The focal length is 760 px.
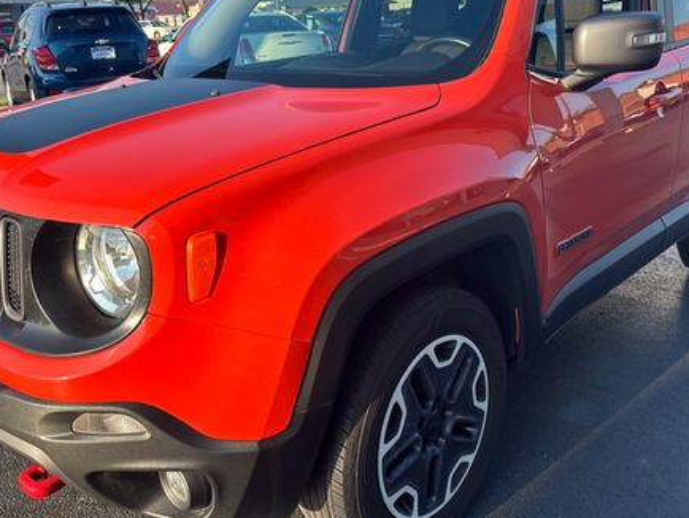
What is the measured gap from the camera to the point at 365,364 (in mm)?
2029

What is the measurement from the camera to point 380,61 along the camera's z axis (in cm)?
269

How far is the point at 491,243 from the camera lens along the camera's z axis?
2.36 meters

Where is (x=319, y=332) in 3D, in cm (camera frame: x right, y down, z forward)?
(-6, 18, 184)

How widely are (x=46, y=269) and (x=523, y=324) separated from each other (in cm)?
152

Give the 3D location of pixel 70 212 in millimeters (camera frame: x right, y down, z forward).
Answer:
(-638, -109, 1749)

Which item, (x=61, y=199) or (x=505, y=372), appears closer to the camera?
(x=61, y=199)

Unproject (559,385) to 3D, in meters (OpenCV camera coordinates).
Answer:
(0.94, 0.55, 3.39)

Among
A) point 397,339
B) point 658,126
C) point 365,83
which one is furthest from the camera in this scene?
point 658,126

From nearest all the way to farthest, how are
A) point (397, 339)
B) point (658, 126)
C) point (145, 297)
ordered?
1. point (145, 297)
2. point (397, 339)
3. point (658, 126)

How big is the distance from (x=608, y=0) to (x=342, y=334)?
2.33 metres

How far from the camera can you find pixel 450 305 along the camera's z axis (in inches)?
87.2

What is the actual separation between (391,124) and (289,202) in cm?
45

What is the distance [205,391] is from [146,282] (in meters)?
0.29

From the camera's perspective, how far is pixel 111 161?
192 cm

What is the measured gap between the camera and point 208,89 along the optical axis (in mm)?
2583

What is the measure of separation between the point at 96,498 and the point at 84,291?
1.69 feet

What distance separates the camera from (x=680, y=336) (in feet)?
12.6

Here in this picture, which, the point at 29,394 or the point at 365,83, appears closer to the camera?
the point at 29,394

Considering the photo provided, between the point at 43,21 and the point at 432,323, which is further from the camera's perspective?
the point at 43,21

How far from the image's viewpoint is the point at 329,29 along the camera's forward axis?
310 centimetres

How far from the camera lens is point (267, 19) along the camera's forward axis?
10.8 feet

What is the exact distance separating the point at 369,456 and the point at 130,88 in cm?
158
